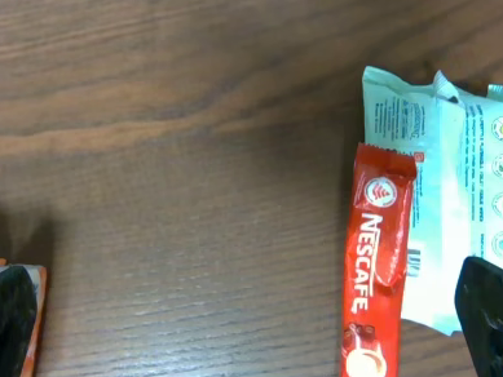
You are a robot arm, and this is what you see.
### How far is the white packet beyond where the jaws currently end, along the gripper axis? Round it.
0.11 m

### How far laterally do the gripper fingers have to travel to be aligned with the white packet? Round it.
Right: 0.11 m

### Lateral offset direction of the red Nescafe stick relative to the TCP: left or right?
Right

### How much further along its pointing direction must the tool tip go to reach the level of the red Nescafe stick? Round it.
0.09 m

